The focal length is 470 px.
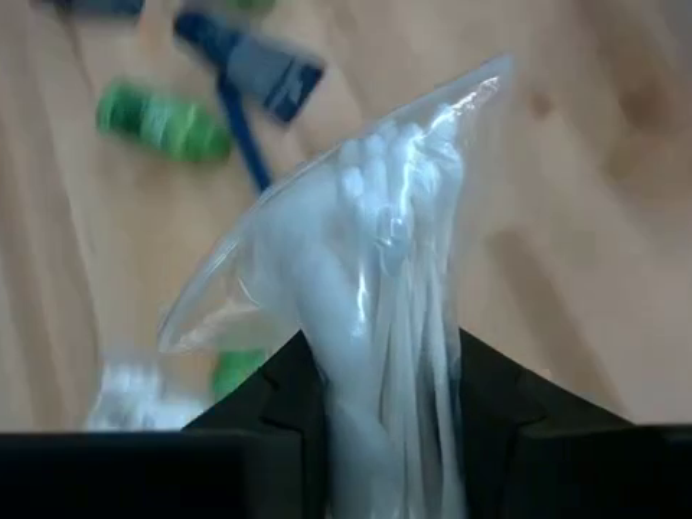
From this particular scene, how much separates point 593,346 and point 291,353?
18.4cm

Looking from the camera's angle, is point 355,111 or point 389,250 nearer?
point 389,250

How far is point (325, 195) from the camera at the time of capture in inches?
3.61

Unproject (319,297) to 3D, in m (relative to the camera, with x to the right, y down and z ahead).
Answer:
(-0.005, 0.007, 0.088)

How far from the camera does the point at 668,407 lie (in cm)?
20.3

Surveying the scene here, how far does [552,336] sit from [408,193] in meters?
0.166

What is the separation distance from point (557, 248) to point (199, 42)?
243mm

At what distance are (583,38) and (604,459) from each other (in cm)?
25.6

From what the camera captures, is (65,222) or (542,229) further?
(65,222)

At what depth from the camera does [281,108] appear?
11.22 inches

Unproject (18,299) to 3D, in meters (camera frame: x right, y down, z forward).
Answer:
(-0.239, 0.029, 0.336)

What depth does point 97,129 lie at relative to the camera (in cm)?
33.9

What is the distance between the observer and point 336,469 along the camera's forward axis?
0.082m

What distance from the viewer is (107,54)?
350mm

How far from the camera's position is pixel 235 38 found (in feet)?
0.937

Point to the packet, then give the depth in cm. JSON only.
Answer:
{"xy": [376, 378], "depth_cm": 8.3}

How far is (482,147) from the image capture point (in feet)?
0.812
